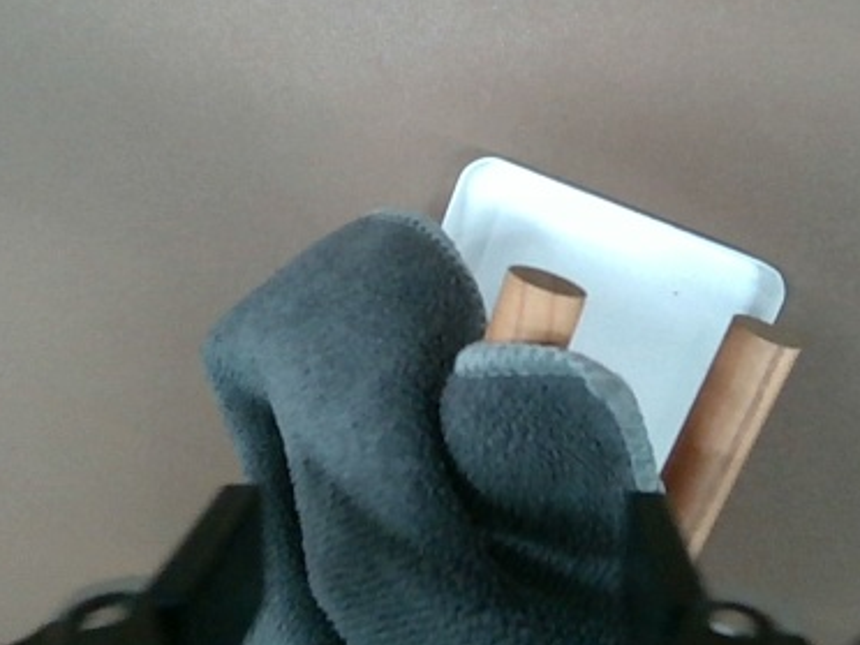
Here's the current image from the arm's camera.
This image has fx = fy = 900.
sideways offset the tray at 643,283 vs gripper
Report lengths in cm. 5.5 cm to the right.
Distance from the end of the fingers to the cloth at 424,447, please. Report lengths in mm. About 21 mm straight-line.
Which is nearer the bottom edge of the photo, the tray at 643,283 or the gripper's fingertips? The gripper's fingertips are closer to the bottom edge than the tray at 643,283.
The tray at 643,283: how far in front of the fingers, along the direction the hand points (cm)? About 11.6 cm, forward only.
